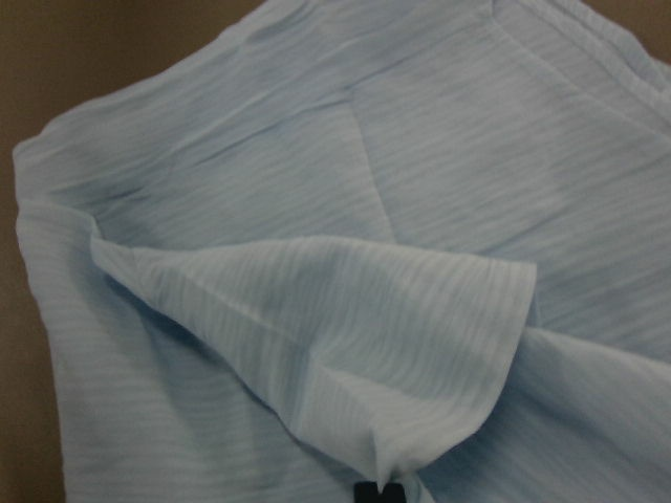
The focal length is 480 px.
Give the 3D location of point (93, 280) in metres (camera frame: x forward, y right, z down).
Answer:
(0.262, -0.132, 0.016)

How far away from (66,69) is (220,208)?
157mm

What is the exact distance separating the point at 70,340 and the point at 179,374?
5.8cm

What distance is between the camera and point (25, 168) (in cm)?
30.1

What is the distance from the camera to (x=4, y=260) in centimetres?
29.8

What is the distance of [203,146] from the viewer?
276 mm

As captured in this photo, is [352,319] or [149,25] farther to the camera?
[149,25]

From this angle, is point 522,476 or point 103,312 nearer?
point 522,476

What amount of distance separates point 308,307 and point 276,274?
21 millimetres

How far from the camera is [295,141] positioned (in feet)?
0.855

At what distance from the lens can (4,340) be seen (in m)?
0.284

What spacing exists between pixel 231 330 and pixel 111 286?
0.275ft

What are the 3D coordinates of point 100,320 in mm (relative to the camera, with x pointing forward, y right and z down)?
(249, -122, 36)

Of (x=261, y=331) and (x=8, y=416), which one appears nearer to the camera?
(x=261, y=331)

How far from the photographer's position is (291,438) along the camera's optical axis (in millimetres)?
224

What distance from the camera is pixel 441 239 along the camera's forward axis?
22.9cm

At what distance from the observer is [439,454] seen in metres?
0.175

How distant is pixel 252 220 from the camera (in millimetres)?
257

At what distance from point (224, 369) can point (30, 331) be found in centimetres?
12.9

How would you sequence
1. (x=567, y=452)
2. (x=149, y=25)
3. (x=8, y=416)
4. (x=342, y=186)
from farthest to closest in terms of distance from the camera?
(x=149, y=25) → (x=8, y=416) → (x=342, y=186) → (x=567, y=452)

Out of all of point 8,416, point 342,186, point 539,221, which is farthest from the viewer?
point 8,416

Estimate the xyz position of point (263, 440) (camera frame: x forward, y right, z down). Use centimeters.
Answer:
(22.5, -3.4, 8.9)

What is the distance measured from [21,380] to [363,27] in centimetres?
27.6
